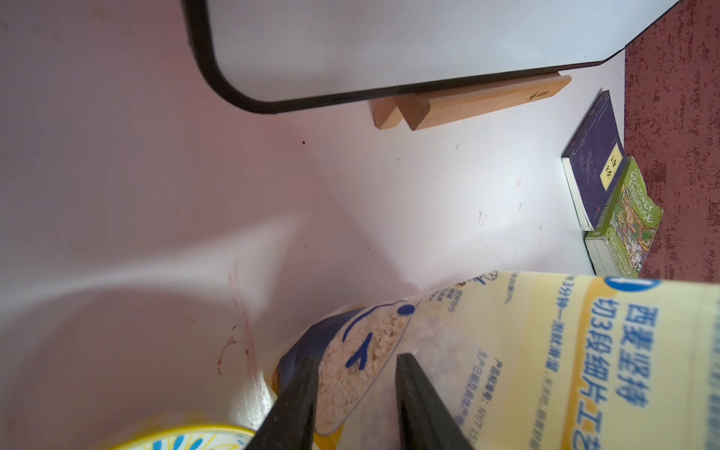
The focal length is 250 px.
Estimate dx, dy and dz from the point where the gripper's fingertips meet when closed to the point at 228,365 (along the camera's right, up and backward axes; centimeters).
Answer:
(-7.6, -2.8, -5.4)

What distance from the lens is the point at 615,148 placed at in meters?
0.444

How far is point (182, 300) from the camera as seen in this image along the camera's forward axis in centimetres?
13.6

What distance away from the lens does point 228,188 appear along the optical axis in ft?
0.476

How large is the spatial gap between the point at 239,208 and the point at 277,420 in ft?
0.366

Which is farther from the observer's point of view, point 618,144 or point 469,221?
point 618,144

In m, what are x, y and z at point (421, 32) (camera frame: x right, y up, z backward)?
(0.027, 0.076, -0.107)

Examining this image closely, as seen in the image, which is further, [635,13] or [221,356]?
[635,13]

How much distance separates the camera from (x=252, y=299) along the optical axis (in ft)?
0.506

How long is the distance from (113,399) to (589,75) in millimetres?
636

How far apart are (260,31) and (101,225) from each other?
115 mm

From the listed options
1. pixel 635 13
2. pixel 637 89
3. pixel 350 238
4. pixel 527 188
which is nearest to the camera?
pixel 350 238

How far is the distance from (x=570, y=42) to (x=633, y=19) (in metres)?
0.089

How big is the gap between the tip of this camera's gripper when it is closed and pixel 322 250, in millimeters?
91

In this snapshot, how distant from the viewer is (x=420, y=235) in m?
0.224

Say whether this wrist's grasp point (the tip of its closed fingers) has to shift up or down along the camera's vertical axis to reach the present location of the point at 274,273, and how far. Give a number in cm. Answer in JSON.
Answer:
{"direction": "up", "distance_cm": 2.0}

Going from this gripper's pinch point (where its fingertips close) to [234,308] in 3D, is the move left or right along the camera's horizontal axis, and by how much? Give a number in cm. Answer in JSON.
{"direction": "left", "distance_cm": 7.3}

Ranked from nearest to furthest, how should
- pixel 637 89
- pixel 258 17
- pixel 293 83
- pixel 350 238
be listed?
pixel 258 17, pixel 293 83, pixel 350 238, pixel 637 89

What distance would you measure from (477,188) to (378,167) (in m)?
0.127

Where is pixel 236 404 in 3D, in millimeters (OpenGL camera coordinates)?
(-73, -102, -152)

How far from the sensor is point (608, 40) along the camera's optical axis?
0.230 m

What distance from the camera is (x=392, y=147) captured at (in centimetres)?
20.4

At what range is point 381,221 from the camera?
201 millimetres

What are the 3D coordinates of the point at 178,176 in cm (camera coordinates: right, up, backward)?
(-9.4, 2.3, -13.3)

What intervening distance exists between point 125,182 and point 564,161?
1.561 ft

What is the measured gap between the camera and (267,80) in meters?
0.090
